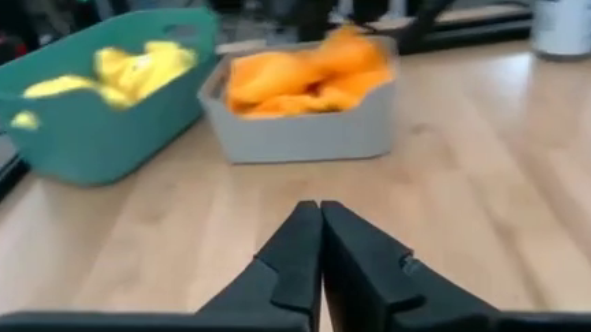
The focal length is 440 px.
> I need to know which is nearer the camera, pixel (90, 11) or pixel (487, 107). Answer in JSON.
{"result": "pixel (487, 107)"}
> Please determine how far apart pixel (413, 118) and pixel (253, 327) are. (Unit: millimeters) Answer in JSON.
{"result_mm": 490}
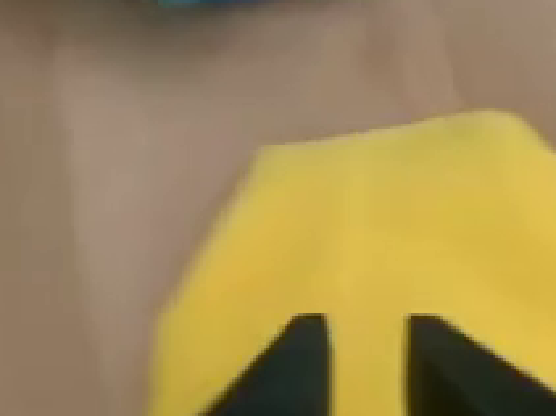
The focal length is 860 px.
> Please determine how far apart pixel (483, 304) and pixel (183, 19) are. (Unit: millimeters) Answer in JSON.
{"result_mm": 140}
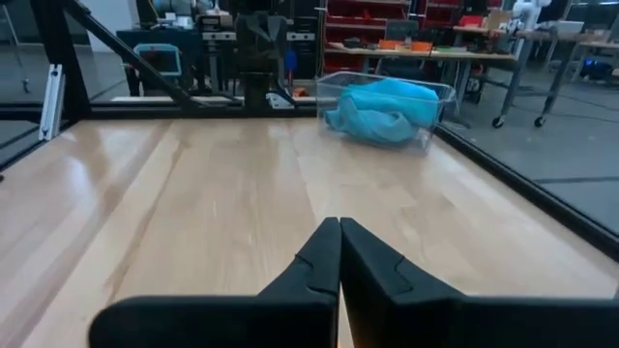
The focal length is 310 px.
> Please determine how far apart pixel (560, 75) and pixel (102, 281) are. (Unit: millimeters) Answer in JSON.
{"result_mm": 4027}
